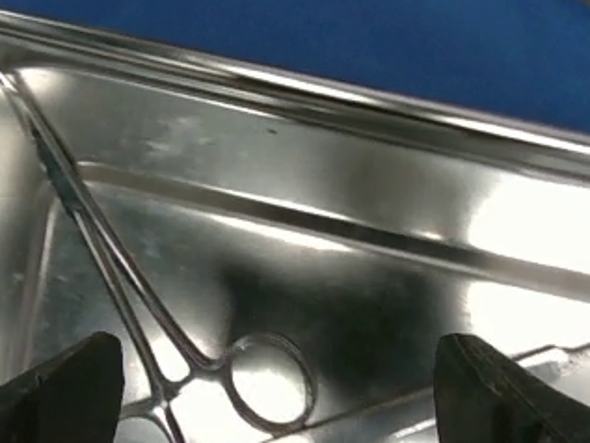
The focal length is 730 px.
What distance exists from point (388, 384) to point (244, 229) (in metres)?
0.057

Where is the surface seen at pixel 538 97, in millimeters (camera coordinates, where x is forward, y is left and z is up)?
(184, -61, 31)

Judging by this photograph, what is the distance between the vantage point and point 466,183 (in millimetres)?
190

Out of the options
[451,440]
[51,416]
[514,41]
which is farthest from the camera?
[514,41]

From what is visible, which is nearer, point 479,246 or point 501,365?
point 501,365

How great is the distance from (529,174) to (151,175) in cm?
10.0

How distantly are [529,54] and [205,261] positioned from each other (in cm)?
10.0

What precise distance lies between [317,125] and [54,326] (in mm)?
93

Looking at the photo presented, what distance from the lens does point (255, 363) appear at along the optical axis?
0.201 m

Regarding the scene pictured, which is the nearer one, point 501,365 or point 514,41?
point 501,365

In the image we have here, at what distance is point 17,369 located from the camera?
0.684 ft

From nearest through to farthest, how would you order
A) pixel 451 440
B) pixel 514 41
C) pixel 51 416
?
pixel 51 416, pixel 451 440, pixel 514 41

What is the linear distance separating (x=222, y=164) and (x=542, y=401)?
0.118m

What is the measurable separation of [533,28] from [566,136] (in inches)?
1.92

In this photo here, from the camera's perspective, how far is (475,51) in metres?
0.185

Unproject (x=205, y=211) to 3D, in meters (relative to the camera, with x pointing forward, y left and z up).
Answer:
(0.199, 0.024, 0.003)

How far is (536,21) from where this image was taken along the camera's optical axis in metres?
0.183

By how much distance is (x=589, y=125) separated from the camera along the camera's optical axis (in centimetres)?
18.4

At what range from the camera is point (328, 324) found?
198 millimetres

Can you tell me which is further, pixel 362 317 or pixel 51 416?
pixel 362 317

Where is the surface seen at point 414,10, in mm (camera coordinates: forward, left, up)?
(186, -30, 53)

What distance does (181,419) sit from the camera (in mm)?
205

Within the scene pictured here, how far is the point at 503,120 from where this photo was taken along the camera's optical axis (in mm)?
147
